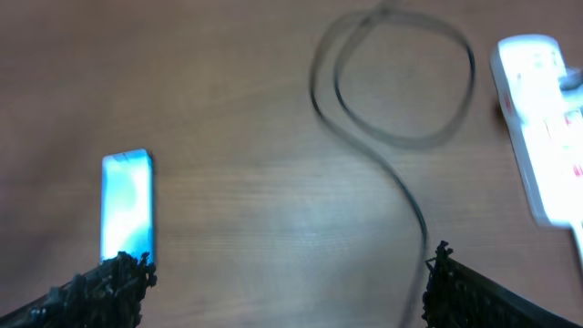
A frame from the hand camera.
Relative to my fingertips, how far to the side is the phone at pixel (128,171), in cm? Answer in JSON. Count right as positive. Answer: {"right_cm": -22.6}
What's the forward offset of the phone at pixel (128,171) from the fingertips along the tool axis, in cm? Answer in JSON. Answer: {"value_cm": 29.6}
